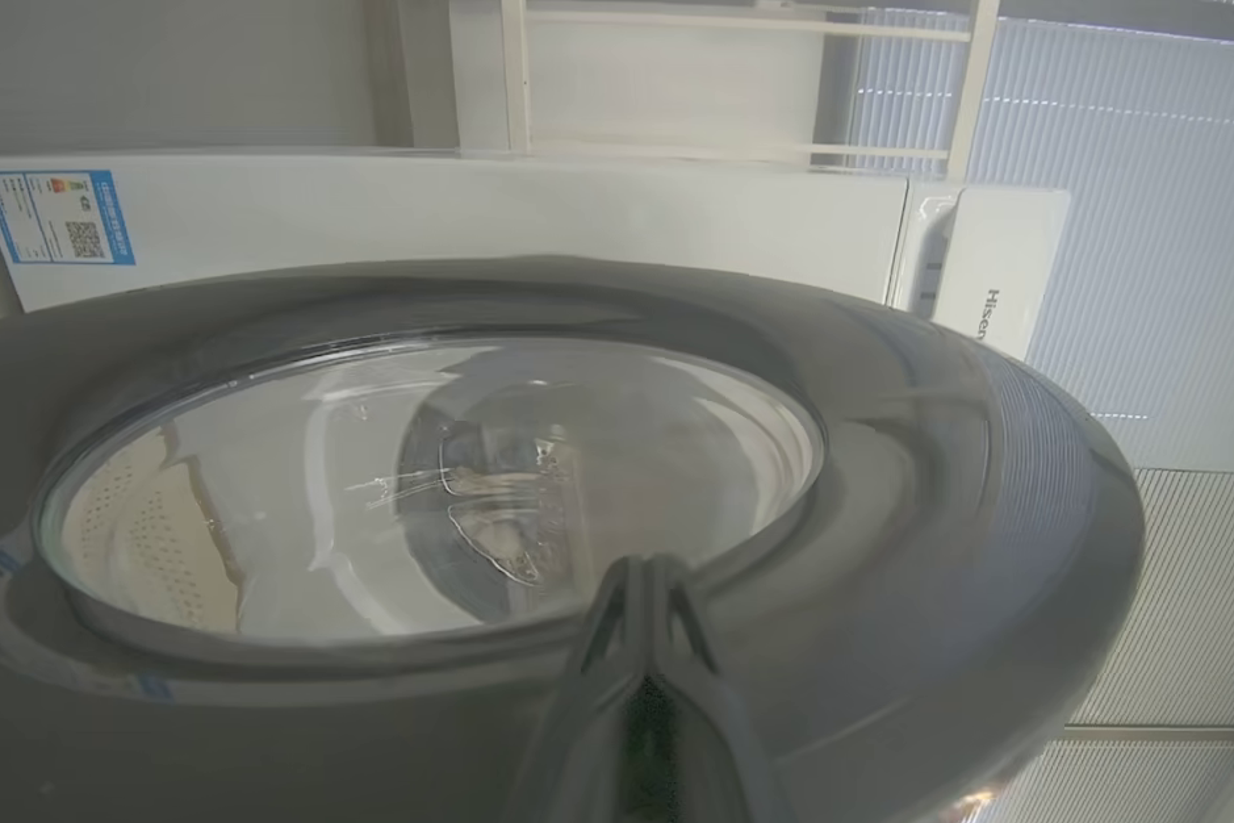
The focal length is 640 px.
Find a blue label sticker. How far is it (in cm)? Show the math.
Position in the image: (57, 218)
Edge pixels: (55, 264), (56, 172)
Size in the image = √((56 - 55)² + (264 - 172)²) = 92 px
True size ≈ 7.1 cm
Distance from the camera = focal length · true size / size in the image = 640 · 7.1 / 92 = 49.4 cm
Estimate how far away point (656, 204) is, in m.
0.422
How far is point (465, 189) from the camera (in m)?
0.431
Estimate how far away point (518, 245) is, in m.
0.444
